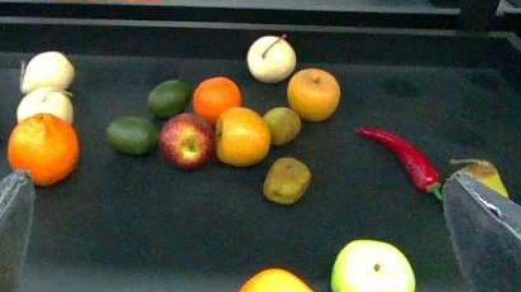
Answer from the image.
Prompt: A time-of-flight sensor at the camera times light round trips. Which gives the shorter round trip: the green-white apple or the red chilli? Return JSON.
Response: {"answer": "the green-white apple"}

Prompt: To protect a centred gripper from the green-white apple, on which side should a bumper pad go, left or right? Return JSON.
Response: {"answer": "right"}

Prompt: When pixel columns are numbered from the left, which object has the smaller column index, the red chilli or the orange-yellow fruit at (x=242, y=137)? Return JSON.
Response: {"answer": "the orange-yellow fruit"}

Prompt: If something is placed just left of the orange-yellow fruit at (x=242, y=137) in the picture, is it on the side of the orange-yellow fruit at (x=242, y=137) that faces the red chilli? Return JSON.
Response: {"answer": "no"}

